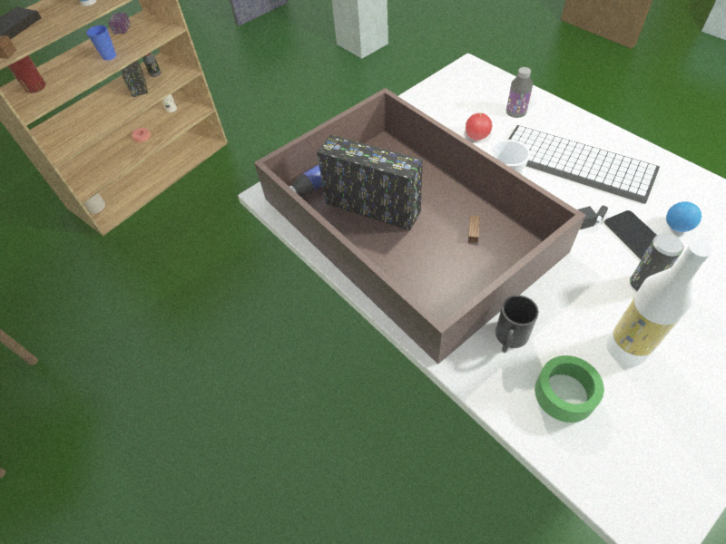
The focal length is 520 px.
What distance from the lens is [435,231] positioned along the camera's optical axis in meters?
1.174

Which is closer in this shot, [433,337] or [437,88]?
[433,337]

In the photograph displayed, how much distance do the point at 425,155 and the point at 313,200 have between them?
313 mm

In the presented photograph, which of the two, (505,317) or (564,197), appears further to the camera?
(564,197)

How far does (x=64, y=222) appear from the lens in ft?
7.166

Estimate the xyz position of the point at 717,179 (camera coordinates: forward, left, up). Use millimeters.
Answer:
(1216, -835, 217)

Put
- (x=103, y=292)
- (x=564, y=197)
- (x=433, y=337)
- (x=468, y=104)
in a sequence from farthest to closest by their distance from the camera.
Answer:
(x=103, y=292), (x=468, y=104), (x=564, y=197), (x=433, y=337)

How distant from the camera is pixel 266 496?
1.478m

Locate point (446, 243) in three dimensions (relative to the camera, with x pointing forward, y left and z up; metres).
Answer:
(1.152, -0.185, 0.064)

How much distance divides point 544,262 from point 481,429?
0.712 metres

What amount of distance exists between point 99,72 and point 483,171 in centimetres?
145.4

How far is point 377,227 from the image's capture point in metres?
1.194

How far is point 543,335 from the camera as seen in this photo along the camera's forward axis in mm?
1005

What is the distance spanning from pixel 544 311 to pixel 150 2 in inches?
75.15

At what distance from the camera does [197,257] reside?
202.1 cm

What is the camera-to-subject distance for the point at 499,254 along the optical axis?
1.124 meters

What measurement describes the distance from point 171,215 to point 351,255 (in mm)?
1405

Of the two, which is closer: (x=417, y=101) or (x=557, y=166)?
(x=557, y=166)

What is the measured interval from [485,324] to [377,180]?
14.71 inches

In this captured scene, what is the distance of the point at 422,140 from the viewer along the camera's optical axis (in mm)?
1291

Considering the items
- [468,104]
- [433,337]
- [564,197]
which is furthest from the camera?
[468,104]

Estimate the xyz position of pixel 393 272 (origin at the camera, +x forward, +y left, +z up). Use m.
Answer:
(1.114, -0.066, -0.001)

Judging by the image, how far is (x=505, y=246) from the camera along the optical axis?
3.729 feet
